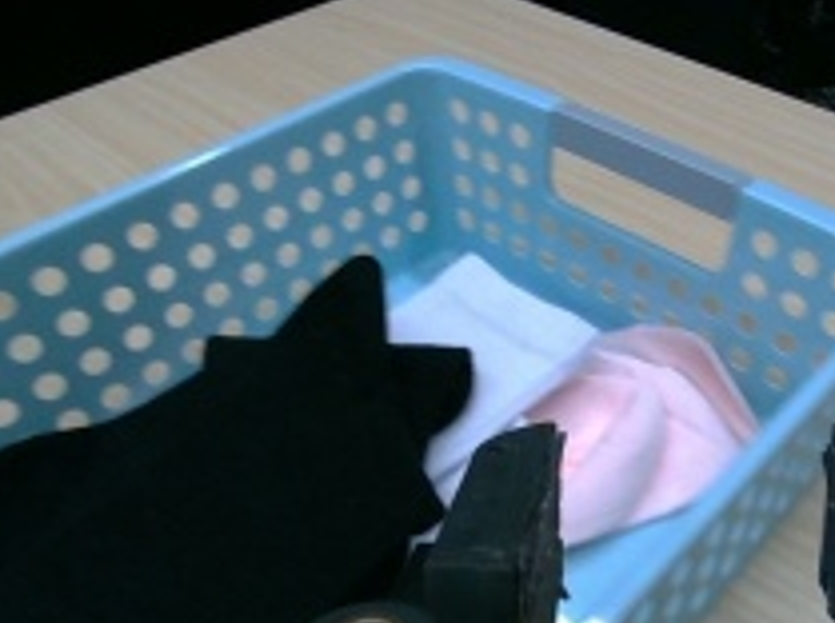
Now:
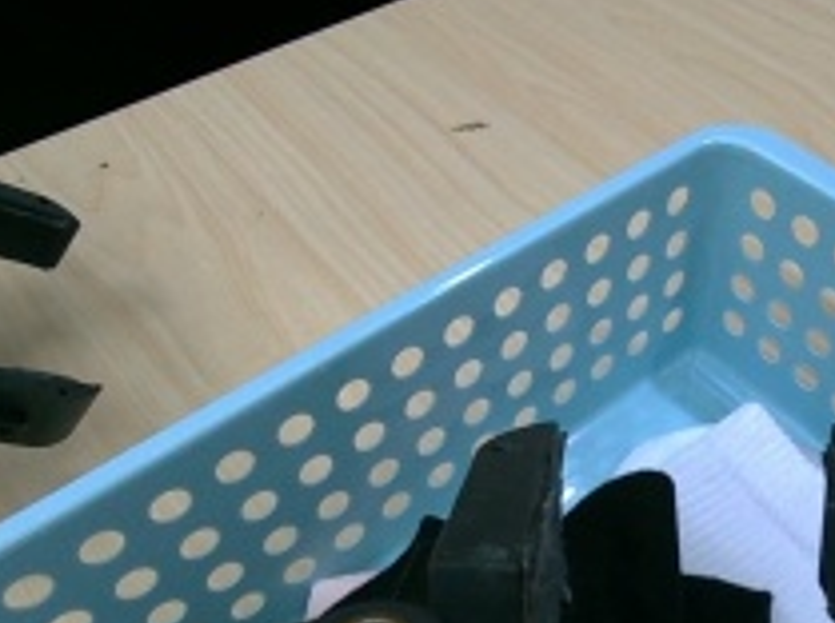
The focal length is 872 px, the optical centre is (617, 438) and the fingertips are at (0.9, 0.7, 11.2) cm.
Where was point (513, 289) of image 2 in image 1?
[265, 167]
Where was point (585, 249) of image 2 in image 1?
[322, 142]
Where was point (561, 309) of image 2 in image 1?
[312, 192]
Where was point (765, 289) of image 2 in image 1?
[477, 180]
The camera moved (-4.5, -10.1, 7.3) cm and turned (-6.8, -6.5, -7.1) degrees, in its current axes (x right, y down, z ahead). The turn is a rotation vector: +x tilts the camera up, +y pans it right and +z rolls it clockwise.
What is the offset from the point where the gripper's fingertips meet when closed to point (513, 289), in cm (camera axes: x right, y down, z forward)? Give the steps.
Match in image 1: (265, 167)
Lens distortion: small
With the camera's turn undone = (265, 167) rotated by (6.8, 6.5, 7.1) degrees = (404, 25)
Disparity in y = 25 - 289 = -264 px
Pixels from centre = 25 - 438 = -413 px
Depth = (focal length * move down - pixels from centre * move ahead) / disparity = (872 * (-10.1) - (-413) * 7.3) / (-264) = (-8807.2 - (-3014.9)) / (-264) = -5792.3 / (-264) = 21.9 cm
Right of the camera = (x - centre x) * depth / focal length = (513 - 617) * 21.9 / 872 = -2.6 cm
Down from the camera = (y - centre y) * depth / focal length = (289 - 438) * 21.9 / 872 = -3.7 cm
Offset = (right, down, depth) - fingertips = (-2.6, -3.7, 21.9) - (0.9, 0.7, 11.2) = (-3.5, -4.4, 10.7) cm
Between the fingers? no
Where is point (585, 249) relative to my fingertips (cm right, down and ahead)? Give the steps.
Match in image 1: (322, 142)
Lens distortion: small
With the camera's turn undone = (322, 142) rotated by (6.8, 6.5, 7.1) degrees = (462, 3)
Disparity in y = 3 - 249 = -246 px
Pixels from centre = 3 - 438 = -435 px
Depth = (focal length * move down - pixels from centre * move ahead) / disparity = (872 * (-10.1) - (-435) * 7.3) / (-246) = (-8807.2 - (-3175.5)) / (-246) = -5631.7 / (-246) = 22.9 cm
Right of the camera = (x - centre x) * depth / focal length = (585 - 617) * 22.9 / 872 = -0.8 cm
Down from the camera = (y - centre y) * depth / focal length = (249 - 438) * 22.9 / 872 = -5.0 cm
Offset = (right, down, depth) - fingertips = (-0.8, -5.0, 22.9) - (0.9, 0.7, 11.2) = (-1.7, -5.7, 11.7) cm
Between the fingers? no
